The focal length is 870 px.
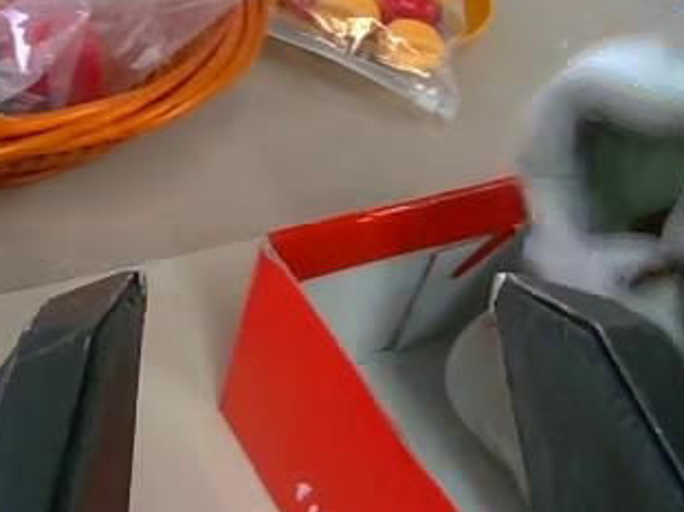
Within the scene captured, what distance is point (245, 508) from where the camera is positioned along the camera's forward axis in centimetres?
25.7

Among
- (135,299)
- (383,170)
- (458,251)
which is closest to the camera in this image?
(135,299)

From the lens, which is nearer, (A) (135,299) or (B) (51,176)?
(A) (135,299)

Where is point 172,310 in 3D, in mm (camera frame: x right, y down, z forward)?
(-62, 20, 312)

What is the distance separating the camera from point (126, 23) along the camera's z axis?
326mm

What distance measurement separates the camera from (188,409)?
27.8cm

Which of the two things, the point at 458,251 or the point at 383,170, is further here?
the point at 383,170

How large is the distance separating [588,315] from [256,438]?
0.189 metres

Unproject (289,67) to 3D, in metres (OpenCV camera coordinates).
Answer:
(-0.029, -0.101, 0.463)

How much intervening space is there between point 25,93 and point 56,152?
0.077 feet

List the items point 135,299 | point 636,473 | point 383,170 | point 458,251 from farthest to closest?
point 383,170
point 458,251
point 135,299
point 636,473

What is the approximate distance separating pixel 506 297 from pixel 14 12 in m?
0.255

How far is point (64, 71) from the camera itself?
11.92 inches

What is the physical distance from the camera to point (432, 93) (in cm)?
43.3

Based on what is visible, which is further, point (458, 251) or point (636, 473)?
point (458, 251)

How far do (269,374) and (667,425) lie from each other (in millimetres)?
177

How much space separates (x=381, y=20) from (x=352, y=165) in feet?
0.243

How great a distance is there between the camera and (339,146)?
42.4cm

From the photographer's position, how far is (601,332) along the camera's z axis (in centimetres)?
8.1

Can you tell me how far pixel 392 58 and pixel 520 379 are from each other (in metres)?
0.341

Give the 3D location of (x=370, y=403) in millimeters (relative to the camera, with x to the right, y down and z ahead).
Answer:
(6, 34, 200)

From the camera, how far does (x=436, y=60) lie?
16.87 inches

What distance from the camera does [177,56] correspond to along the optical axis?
13.47 inches
